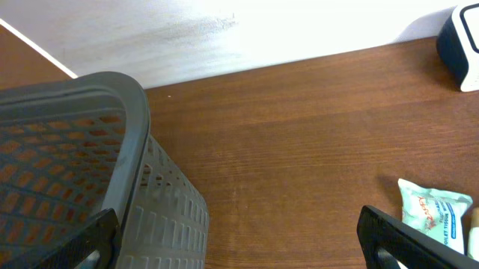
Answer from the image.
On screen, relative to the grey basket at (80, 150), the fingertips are lower.
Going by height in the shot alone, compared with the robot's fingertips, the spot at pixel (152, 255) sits lower.
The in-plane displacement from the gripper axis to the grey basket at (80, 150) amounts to 21.6 centimetres left and 9.0 centimetres down.
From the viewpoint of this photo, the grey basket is 32.6 centimetres away.
